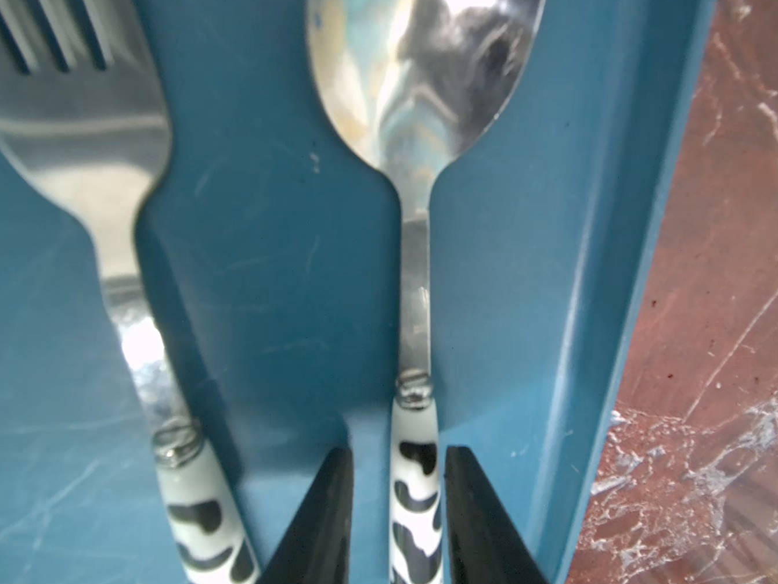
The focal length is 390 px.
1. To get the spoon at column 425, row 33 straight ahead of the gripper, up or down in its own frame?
Up.
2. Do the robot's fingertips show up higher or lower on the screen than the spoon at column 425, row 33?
Lower.
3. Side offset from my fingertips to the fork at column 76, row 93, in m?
0.047 meters to the left.
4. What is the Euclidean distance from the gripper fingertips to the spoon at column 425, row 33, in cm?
About 8.8 centimeters.
